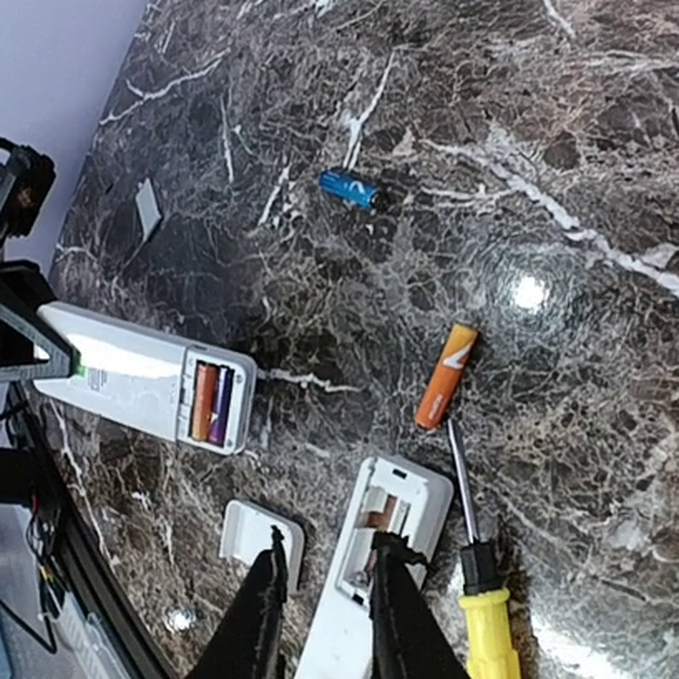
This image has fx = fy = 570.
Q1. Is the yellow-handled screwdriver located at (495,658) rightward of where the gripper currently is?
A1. Yes.

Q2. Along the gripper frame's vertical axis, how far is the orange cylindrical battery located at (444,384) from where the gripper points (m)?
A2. It's 0.042 metres down in the gripper's frame.

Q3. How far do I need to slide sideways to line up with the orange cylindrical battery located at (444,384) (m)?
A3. 0.045 metres to the right.

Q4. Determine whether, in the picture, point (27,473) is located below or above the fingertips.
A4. Point (27,473) appears above the fingertips in the picture.

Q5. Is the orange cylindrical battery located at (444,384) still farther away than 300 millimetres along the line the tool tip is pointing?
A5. No.

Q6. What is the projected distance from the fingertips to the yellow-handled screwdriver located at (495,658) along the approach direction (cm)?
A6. It's 3.1 centimetres.

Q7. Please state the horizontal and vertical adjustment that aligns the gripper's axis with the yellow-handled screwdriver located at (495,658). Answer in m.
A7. Move the gripper 0.059 metres to the right and 0.103 metres down.

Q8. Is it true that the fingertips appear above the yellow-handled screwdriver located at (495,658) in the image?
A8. Yes.

